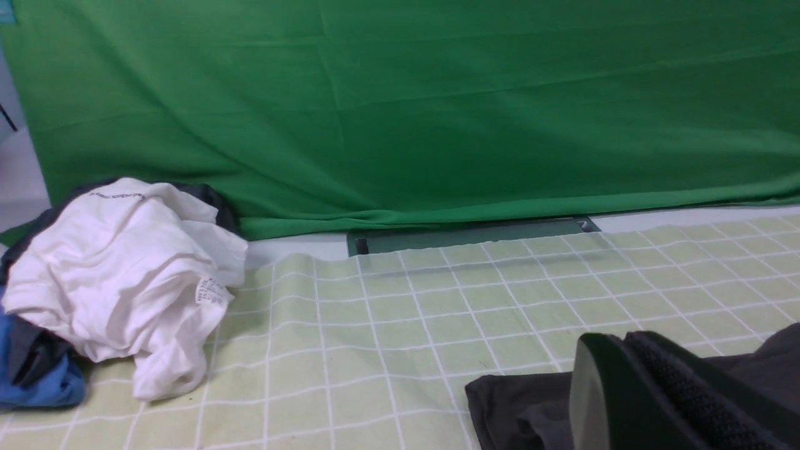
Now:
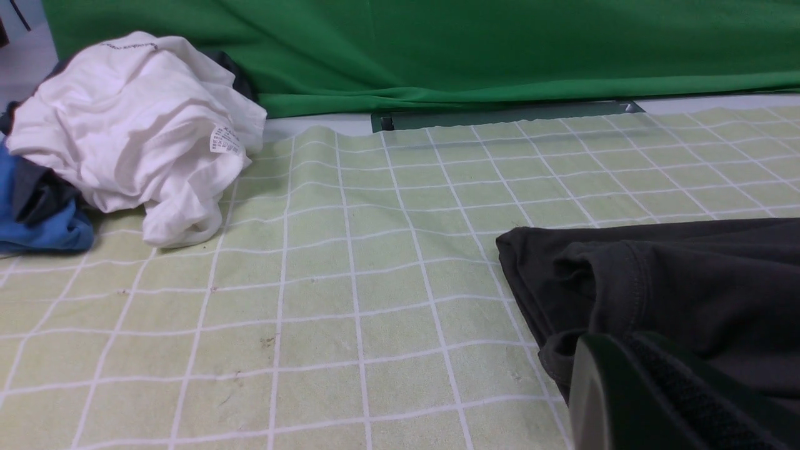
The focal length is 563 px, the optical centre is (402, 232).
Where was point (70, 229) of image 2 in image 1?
[63, 386]
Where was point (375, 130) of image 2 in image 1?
[351, 253]
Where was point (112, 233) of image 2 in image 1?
[102, 383]
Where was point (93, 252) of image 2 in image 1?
[85, 406]
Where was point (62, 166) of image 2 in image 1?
[55, 322]
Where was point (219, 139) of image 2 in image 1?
[204, 291]
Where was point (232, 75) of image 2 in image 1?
[215, 209]
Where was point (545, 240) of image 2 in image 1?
[510, 388]
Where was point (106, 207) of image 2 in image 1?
[96, 357]
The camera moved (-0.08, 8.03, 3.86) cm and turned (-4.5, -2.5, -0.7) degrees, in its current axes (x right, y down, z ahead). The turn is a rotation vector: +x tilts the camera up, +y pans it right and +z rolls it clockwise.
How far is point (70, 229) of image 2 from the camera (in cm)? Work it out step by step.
In image 1: (63, 386)
Lens distortion: small
With the camera's turn undone = (63, 386) rotated by (4.5, 2.5, 0.7) degrees = (100, 332)
Disparity in y = 332 - 229 = 103 px
Pixels from centre = 332 - 232 = 100 px
Depth = (focal length · move down - pixels from centre · move ahead) / disparity = (563 · 8.03 - 100 · 3.86) / 103 = (4520.89 - 386) / 103 = 4134.89 / 103 = 40.1 cm
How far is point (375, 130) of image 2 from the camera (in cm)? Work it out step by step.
In image 1: (351, 253)
Lens distortion: small
With the camera's turn undone = (351, 253) rotated by (4.5, 2.5, 0.7) degrees = (376, 208)
Disparity in y = 208 - 130 = 78 px
Pixels from centre = 208 - 232 = -24 px
Depth = (focal length · move down - pixels from centre · move ahead) / disparity = (563 · 8.03 - (-24) · 3.86) / 78 = (4520.89 - (-92.64)) / 78 = 4613.53 / 78 = 59.1 cm
